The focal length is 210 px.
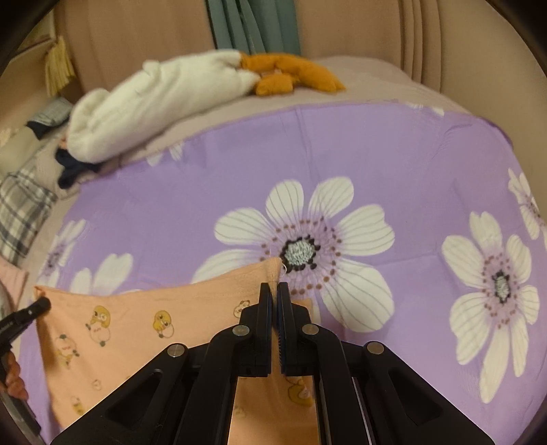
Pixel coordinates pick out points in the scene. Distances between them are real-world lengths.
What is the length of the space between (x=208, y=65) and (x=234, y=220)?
0.41 metres

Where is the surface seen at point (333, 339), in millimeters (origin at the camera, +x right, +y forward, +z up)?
(23, 72, -39)

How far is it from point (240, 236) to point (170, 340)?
149 mm

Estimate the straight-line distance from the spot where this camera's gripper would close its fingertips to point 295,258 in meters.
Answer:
0.10

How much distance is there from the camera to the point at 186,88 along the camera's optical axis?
1.190ft

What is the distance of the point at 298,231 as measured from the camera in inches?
9.96

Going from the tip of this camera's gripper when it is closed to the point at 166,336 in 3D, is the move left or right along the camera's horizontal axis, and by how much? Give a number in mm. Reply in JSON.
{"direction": "left", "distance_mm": 99}

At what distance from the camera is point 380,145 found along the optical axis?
302mm

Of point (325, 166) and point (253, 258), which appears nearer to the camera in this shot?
point (253, 258)

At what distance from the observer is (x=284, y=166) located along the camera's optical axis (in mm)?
328

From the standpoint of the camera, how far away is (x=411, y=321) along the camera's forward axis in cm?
16.1

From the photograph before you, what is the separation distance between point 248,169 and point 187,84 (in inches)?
10.98

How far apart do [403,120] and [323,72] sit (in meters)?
0.29

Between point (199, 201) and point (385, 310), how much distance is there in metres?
0.30

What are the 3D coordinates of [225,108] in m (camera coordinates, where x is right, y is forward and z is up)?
(-0.106, 0.402, 0.283)

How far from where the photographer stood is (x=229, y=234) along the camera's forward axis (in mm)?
268

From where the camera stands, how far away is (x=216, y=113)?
0.39 meters

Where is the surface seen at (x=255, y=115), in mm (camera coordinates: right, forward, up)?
(-32, 353, 228)

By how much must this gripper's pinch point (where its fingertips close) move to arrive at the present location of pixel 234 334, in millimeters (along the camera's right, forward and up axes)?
(-16, -54, -2)

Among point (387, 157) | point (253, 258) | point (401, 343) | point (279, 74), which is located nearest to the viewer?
point (401, 343)

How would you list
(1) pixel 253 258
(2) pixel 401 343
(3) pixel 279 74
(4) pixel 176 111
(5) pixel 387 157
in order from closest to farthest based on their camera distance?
(2) pixel 401 343
(1) pixel 253 258
(5) pixel 387 157
(4) pixel 176 111
(3) pixel 279 74

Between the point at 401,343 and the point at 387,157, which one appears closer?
the point at 401,343

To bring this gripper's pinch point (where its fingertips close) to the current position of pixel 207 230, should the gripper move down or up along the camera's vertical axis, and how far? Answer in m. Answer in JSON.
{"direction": "up", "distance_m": 0.044}

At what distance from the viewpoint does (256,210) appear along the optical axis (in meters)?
0.29

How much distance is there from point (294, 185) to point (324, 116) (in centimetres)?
15.1

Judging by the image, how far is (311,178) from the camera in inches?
12.05
